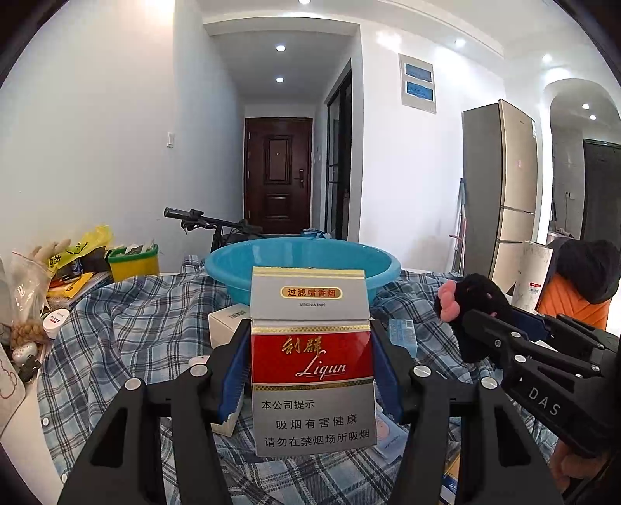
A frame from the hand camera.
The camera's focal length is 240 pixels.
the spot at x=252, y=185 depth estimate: 4.03 meters.
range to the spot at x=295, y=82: 2.63 meters.
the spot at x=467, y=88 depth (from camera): 1.36 meters.
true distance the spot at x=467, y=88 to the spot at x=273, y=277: 2.47 meters.
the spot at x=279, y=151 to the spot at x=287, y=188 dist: 0.70 meters.
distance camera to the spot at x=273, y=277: 0.11 meters.
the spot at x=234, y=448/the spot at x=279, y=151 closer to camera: The spot at x=234, y=448.
